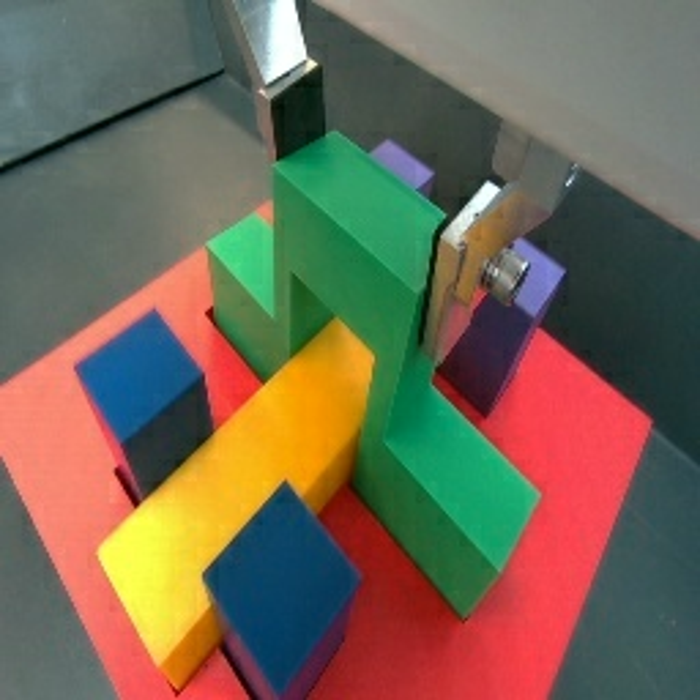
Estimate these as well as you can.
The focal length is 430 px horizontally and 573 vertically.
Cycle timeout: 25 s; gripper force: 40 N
> Length of the straight line joining the yellow bar @ [261, 479] and the red board @ [589, 548]?
~14.1 cm
> Depth ordering question: the spot at [654, 671] in front of the red board @ [589, 548] relative to the camera? Reply YES or NO.
NO
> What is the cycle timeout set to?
25 s
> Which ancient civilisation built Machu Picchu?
The Inca
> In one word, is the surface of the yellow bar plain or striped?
Plain
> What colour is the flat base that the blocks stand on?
Red
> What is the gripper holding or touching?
A green block
